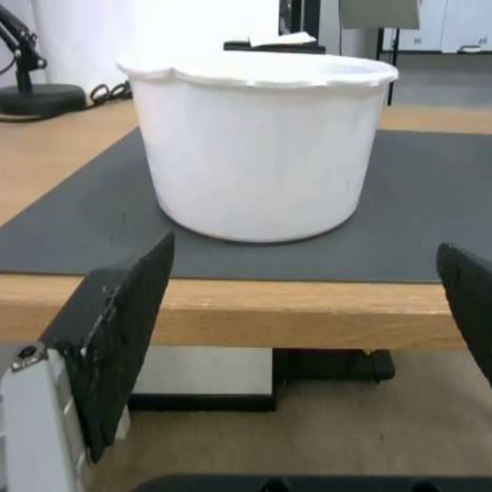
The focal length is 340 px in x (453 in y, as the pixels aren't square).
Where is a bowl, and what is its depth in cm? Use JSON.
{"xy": [257, 147], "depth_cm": 23.1}
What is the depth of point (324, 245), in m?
0.276
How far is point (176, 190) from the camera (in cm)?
26.1
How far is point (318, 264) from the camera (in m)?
0.256
